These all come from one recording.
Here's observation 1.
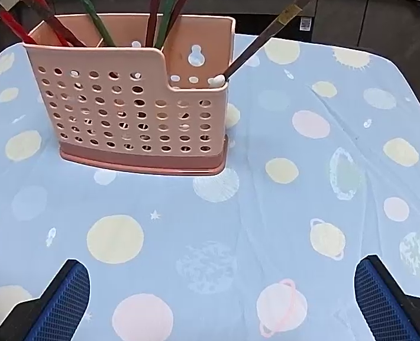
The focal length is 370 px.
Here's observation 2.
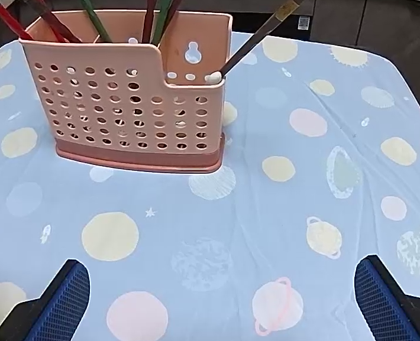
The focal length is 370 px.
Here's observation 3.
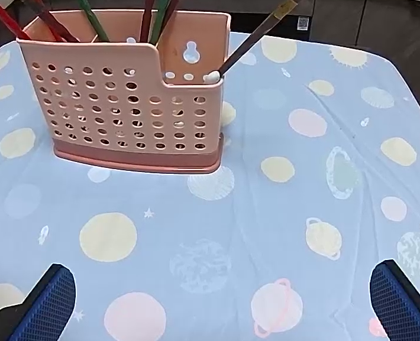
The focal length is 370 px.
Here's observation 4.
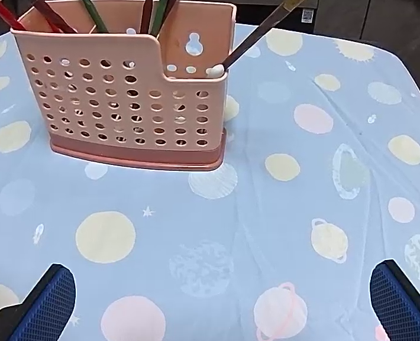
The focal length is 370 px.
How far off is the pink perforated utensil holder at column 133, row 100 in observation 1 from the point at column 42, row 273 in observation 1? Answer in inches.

Going straight from the point at column 42, row 273 in observation 1 to the pink perforated utensil holder at column 133, row 100 in observation 1 covers 7 inches.

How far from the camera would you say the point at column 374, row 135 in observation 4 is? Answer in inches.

Looking through the camera, the point at column 374, row 135 in observation 4 is about 15 inches away.

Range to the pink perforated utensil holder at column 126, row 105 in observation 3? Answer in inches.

Relative to the camera, the pink perforated utensil holder at column 126, row 105 in observation 3 sits at a depth of 12 inches.

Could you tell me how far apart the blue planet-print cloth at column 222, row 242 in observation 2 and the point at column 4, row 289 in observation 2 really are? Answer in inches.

Taking depth into account, the blue planet-print cloth at column 222, row 242 in observation 2 and the point at column 4, row 289 in observation 2 are 8 inches apart.

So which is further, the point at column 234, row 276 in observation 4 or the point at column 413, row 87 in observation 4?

Of the point at column 234, row 276 in observation 4 and the point at column 413, row 87 in observation 4, the one farther from the camera is the point at column 413, row 87 in observation 4.

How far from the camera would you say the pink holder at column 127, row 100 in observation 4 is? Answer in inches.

The camera depth at the pink holder at column 127, row 100 in observation 4 is 12 inches.

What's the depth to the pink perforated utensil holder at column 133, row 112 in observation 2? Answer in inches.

The pink perforated utensil holder at column 133, row 112 in observation 2 appears at a camera distance of 13 inches.

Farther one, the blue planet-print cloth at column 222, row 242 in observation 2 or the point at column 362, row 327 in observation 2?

Between the blue planet-print cloth at column 222, row 242 in observation 2 and the point at column 362, row 327 in observation 2, the object deeper in the scene is the blue planet-print cloth at column 222, row 242 in observation 2.

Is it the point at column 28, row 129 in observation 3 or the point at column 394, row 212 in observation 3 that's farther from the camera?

Of the point at column 28, row 129 in observation 3 and the point at column 394, row 212 in observation 3, the camera is farther from the point at column 28, row 129 in observation 3.

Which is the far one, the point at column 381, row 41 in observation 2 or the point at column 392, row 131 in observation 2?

Given the point at column 381, row 41 in observation 2 and the point at column 392, row 131 in observation 2, the farther one from the lens is the point at column 381, row 41 in observation 2.

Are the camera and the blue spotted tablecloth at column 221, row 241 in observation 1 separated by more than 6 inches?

Yes.

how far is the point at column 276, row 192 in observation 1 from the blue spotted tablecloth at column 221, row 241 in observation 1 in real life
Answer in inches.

The direct distance between the blue spotted tablecloth at column 221, row 241 in observation 1 and the point at column 276, row 192 in observation 1 works out to 3 inches.

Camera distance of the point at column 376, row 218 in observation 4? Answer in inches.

The camera sees the point at column 376, row 218 in observation 4 at a depth of 13 inches.

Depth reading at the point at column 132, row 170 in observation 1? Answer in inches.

The distance between the lens and the point at column 132, row 170 in observation 1 is 15 inches.

